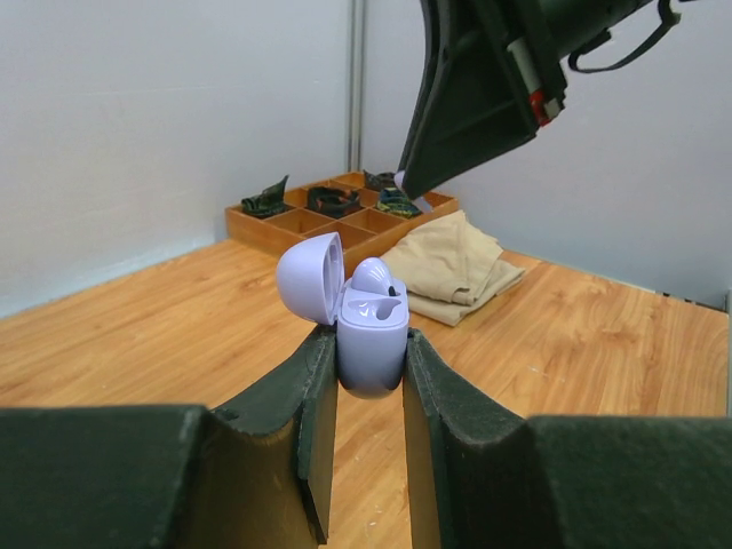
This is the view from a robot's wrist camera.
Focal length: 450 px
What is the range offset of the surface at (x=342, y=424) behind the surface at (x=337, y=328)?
~28.1 cm
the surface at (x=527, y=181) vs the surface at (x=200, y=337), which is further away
the surface at (x=527, y=181)
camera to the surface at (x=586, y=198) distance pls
~75.3 cm
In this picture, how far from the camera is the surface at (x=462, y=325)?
~55.8 cm
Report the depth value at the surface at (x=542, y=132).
~75.6 cm
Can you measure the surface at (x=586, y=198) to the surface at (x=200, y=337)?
~64.2 cm
